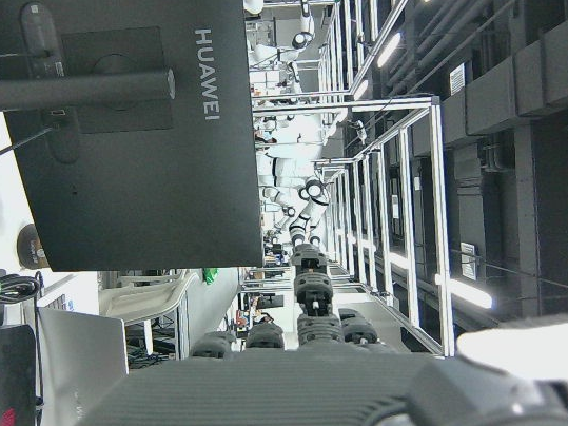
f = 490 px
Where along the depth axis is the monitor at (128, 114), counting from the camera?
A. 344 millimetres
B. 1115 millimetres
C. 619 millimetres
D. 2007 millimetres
C
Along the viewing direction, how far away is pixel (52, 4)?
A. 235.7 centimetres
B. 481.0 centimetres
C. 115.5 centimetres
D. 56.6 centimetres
D
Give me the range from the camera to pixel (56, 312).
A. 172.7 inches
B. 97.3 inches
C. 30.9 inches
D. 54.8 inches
C
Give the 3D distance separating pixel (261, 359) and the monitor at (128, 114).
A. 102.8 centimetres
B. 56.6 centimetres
B
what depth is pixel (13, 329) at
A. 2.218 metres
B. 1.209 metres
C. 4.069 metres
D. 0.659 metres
D
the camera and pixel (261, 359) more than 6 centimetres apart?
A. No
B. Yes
B
